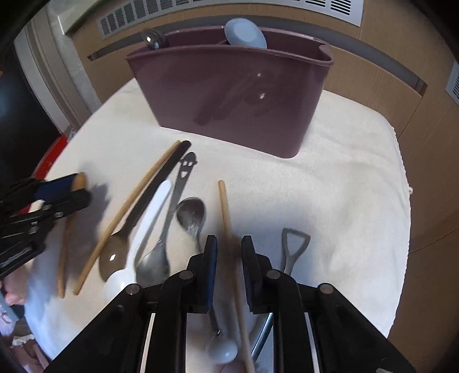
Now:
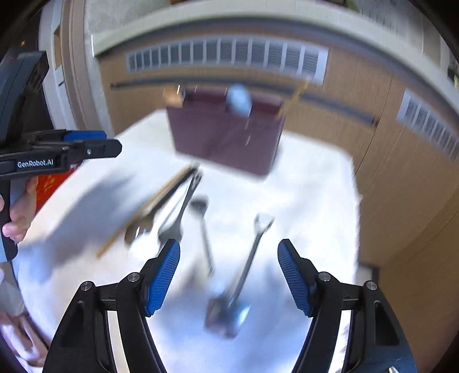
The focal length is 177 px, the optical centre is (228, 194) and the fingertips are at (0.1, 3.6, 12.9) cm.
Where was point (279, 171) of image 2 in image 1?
[312, 145]
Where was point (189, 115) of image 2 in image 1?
[168, 60]
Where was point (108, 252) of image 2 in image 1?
[84, 287]
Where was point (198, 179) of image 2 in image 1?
[190, 164]
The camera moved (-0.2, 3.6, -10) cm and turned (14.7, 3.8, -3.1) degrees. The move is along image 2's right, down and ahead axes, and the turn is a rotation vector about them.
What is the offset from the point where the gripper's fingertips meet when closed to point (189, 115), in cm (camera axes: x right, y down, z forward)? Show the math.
Same point in image 1: (168, 60)
Lens distortion: too large to triangulate
Depth by eye ≈ 23.5 cm
Right of the camera ≈ -5.7 cm
Down from the camera ≈ -11.6 cm
From the fingertips = (right, down, depth) - fingertips = (-5.7, -11.6, 23.5) - (0.1, 3.6, 12.9) = (-5.8, -15.2, 10.6) cm
Would the fingertips close on that exact spot? no
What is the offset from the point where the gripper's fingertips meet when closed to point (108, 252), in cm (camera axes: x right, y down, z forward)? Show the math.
Same point in image 1: (84, 287)
Lens distortion: too large to triangulate
Depth by eye ≈ 18.1 cm
Right of the camera ≈ -15.6 cm
Down from the camera ≈ 7.5 cm
From the fingertips = (right, down, depth) - fingertips = (-15.6, 7.5, 18.1) - (0.1, 3.6, 12.9) = (-15.7, 3.9, 5.2) cm
Would the fingertips close on that exact spot? no
